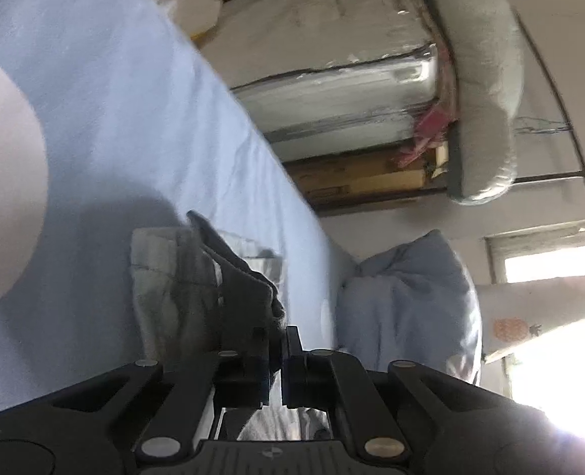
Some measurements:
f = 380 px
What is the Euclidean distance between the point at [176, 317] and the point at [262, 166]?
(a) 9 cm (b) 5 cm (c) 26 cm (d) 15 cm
(c)
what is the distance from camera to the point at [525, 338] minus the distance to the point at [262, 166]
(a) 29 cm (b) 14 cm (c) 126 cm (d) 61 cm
(d)
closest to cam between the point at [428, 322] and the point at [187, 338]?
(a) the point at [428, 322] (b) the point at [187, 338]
(b)
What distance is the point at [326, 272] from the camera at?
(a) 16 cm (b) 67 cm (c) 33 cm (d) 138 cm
(b)
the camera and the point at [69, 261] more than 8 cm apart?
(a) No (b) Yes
(b)
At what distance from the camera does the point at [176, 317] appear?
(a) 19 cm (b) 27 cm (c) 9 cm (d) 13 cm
(a)
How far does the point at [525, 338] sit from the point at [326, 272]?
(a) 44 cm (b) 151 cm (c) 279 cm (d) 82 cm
(d)
